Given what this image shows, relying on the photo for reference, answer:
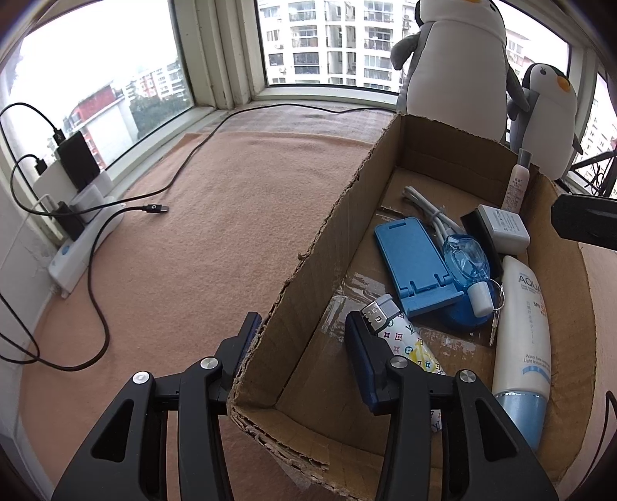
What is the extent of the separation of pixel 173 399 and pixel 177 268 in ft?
0.424

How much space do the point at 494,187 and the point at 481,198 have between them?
2.1cm

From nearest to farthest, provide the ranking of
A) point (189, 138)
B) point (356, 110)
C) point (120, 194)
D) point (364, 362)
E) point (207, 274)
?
1. point (364, 362)
2. point (207, 274)
3. point (120, 194)
4. point (189, 138)
5. point (356, 110)

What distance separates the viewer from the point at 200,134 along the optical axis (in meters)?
0.328

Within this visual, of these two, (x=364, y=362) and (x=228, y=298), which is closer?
(x=364, y=362)

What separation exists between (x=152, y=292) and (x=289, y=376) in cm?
12.5

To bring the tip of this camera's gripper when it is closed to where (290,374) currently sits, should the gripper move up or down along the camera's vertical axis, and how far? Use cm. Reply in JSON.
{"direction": "down", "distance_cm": 2.6}

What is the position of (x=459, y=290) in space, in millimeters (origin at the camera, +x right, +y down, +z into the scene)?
(92, 20, 119)

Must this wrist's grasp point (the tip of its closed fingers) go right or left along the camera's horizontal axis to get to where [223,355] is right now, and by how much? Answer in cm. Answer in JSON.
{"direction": "left", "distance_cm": 3.0}

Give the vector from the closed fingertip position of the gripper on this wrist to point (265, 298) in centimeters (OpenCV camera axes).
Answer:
(-2.6, -0.8, 1.9)

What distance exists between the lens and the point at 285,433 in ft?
0.208

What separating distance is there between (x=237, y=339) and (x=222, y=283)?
0.078m

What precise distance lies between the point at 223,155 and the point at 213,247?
0.510 ft

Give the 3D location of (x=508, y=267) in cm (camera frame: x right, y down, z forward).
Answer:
(15.0, 0.8, 12.7)

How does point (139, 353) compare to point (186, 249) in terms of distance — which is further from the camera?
point (186, 249)

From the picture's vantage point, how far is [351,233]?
0.137 meters

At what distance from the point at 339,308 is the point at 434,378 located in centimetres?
7.4

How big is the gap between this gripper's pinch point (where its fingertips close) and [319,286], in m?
0.029

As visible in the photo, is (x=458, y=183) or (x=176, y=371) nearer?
(x=176, y=371)

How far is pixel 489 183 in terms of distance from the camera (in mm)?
179

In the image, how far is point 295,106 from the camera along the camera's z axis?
379mm

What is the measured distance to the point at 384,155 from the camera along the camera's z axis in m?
0.162

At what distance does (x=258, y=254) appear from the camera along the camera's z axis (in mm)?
171

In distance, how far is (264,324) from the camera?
0.239ft

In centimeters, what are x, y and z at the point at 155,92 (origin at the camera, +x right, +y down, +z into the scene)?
(-26.9, -29.5, 28.4)

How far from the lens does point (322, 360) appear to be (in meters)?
0.119

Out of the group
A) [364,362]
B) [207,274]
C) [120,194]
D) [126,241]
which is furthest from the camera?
[120,194]
